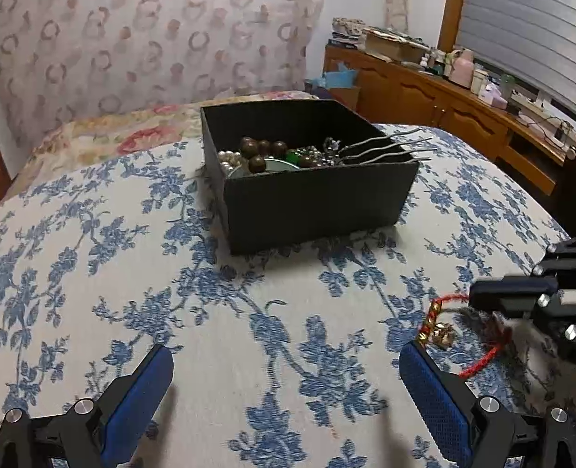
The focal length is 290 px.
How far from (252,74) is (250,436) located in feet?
7.09

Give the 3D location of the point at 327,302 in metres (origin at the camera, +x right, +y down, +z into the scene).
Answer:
(0.022, 0.038, 0.158)

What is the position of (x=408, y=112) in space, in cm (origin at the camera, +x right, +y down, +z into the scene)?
(68.4, -71.4, 144.7)

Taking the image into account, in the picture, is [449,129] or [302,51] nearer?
[449,129]

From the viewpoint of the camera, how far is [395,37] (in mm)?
1327

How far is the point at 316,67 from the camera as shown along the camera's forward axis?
2.02m

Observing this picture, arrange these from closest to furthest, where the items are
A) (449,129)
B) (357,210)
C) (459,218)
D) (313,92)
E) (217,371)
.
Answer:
(217,371) < (357,210) < (459,218) < (449,129) < (313,92)

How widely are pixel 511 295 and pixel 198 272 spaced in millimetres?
189

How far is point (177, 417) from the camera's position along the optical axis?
10.3 cm

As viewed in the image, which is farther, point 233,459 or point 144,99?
point 144,99

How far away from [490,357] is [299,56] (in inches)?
87.79

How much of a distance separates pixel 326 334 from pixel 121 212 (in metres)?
0.18

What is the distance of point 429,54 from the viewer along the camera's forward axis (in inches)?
56.98

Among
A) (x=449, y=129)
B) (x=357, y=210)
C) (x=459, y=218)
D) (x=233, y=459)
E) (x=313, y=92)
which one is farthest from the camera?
(x=313, y=92)

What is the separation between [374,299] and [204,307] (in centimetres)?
9.8

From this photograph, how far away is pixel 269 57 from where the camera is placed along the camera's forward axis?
1.79 m

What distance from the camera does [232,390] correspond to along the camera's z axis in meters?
0.12

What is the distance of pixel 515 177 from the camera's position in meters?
1.01

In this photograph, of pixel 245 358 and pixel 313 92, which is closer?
pixel 245 358

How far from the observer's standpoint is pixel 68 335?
0.12 meters

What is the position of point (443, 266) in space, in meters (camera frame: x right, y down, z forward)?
(0.113, 0.021, 0.186)

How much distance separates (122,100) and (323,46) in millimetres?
1530

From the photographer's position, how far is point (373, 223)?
20.1cm
